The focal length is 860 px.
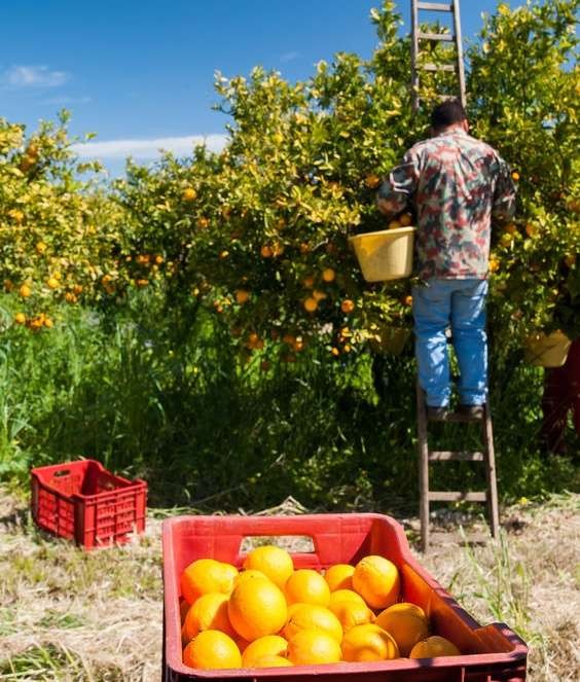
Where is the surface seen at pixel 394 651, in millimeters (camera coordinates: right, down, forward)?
(179, 532, 1467)

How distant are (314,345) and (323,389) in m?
0.30

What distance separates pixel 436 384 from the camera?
4266 millimetres

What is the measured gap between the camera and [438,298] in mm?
4191

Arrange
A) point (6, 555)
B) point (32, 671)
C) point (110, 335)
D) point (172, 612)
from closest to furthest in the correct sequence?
point (172, 612)
point (32, 671)
point (6, 555)
point (110, 335)

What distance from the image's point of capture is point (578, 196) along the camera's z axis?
4305mm

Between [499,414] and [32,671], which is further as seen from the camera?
[499,414]

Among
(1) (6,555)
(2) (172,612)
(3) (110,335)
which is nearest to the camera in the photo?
(2) (172,612)

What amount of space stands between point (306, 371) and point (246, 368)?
47 cm

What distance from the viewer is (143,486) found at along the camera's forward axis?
13.7 feet

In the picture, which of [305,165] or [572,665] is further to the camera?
[305,165]

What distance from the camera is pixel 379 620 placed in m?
1.59

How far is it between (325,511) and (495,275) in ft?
5.20

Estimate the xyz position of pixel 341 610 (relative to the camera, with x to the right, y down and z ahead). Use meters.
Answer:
(0.10, 0.52, 1.65)

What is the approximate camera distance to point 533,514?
15.3 ft

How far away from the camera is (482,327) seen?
14.2 feet

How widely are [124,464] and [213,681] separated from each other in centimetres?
402

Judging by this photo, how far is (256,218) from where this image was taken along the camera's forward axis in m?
4.44

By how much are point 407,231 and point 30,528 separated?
7.62ft

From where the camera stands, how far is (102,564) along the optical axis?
3.77 m

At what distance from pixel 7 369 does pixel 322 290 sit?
240cm

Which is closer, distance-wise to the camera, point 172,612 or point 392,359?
point 172,612

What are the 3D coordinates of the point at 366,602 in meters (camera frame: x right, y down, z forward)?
(0.15, 0.53, 1.72)
